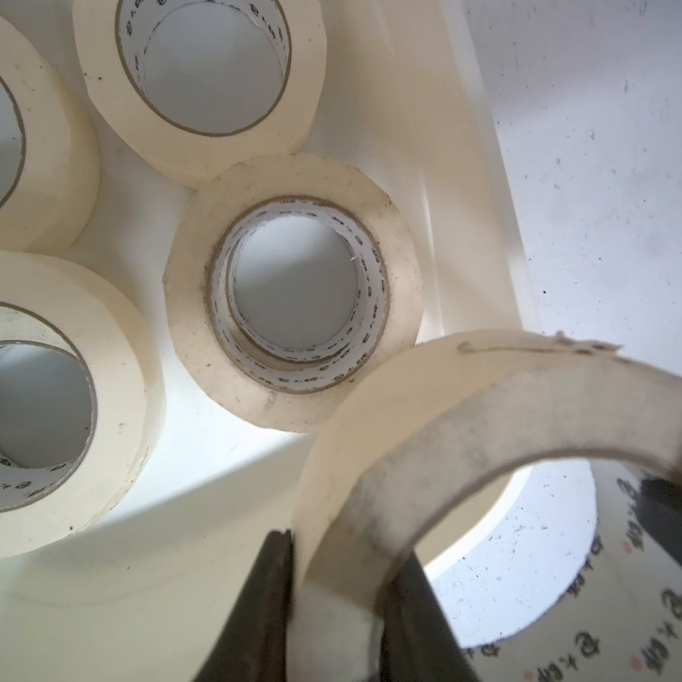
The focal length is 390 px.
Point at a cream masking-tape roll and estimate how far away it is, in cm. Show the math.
Position in the image: (122, 9)
Edges: (86, 83), (322, 83)
Apparent span = 322 − 86 = 236 px
True span ≈ 10.8 cm
Depth = focal length × true span ÷ apparent span = 390 × 10.8 ÷ 236 = 17.8 cm
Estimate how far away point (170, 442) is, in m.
0.235
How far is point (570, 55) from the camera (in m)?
0.259
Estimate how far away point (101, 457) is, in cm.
16.2
